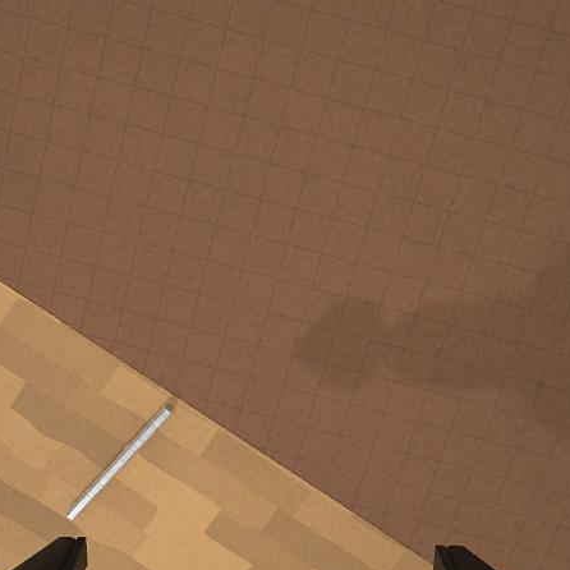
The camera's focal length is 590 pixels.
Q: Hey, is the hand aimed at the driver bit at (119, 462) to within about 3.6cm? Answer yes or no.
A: No
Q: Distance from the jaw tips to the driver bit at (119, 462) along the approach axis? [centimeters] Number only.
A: 10.3
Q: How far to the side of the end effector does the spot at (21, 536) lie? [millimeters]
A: 100 left
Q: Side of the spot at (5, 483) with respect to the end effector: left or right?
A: left
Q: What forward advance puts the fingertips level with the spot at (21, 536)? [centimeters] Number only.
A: 10.6
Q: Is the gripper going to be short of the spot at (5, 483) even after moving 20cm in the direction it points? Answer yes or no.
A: No
